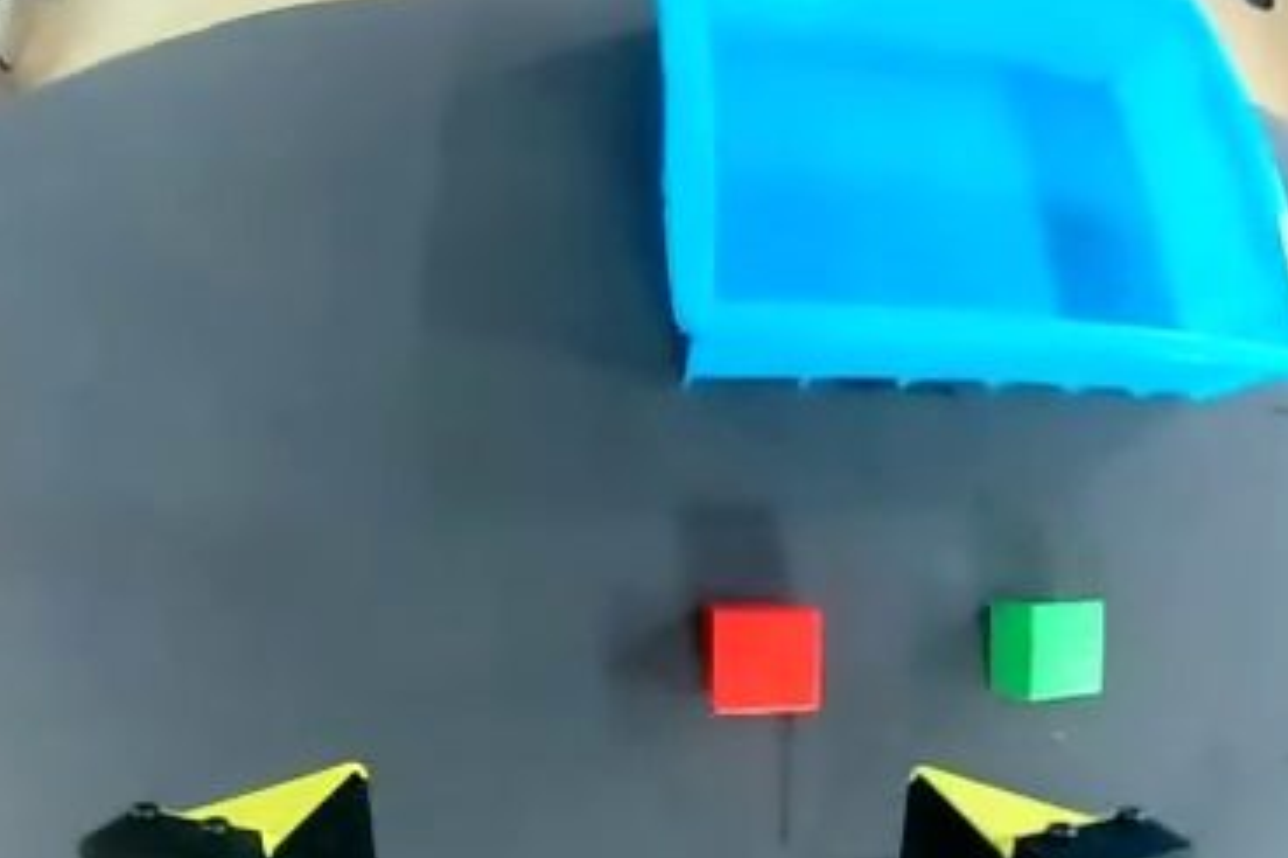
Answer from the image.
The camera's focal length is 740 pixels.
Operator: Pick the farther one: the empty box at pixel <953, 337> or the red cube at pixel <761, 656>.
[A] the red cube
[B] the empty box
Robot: [A]
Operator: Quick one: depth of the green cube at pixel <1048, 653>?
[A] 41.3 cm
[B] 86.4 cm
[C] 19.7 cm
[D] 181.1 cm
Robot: [C]
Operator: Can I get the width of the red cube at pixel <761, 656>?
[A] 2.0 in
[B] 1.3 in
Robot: [B]
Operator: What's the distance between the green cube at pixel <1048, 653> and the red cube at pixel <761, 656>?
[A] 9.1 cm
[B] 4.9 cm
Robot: [A]
